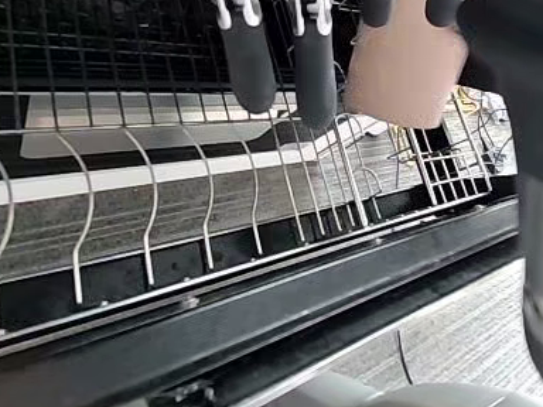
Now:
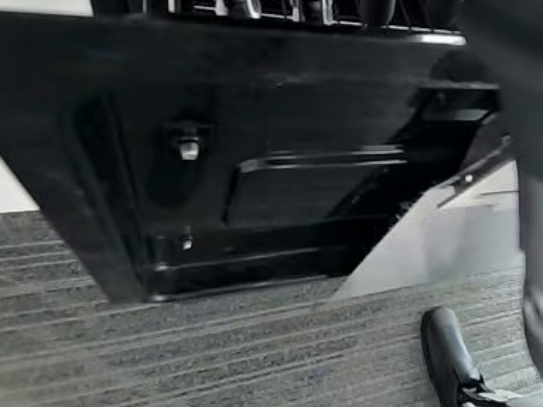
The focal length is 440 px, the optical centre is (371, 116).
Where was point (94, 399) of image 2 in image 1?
out of view
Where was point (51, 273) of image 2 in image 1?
out of view
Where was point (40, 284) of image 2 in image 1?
out of view
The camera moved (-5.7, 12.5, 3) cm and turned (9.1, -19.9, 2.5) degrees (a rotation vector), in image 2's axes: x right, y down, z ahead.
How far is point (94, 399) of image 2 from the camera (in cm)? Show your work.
Same point in image 1: out of view, so can't triangulate
Estimated depth ≈ 56.7 cm
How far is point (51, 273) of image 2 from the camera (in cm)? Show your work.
Same point in image 1: out of view, so can't triangulate
Estimated depth ≈ 59.7 cm
